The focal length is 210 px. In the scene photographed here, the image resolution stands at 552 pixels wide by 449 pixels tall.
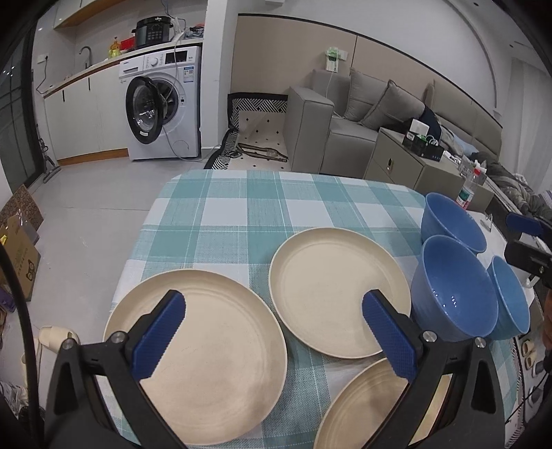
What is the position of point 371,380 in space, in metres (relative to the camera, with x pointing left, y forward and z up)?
(-0.104, 0.166, -0.161)

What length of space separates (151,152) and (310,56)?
5.019 ft

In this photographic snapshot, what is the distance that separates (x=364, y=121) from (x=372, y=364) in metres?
1.70

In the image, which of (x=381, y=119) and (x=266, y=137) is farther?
(x=266, y=137)

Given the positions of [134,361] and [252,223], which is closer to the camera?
[134,361]

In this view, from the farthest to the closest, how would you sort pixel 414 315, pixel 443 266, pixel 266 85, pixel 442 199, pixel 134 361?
pixel 266 85 > pixel 442 199 > pixel 443 266 > pixel 414 315 > pixel 134 361

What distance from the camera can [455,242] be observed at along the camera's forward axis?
0.24 m

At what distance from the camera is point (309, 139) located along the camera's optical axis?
1180mm

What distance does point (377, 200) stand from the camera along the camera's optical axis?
45.0cm

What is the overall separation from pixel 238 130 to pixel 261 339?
6.404 feet

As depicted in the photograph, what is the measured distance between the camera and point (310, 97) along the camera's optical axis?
110.7 centimetres

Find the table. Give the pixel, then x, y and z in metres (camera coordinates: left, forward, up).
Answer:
(241, 207), at (0.059, 0.373, 0.040)

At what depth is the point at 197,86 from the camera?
1.09m

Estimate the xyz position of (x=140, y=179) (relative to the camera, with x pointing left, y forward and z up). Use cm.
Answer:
(92.2, 121.5, 34.7)

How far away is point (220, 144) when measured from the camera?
4.746 feet

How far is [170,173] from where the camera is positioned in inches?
50.58

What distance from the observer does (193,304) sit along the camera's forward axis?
8.80 inches

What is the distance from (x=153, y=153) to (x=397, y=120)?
6.051 feet
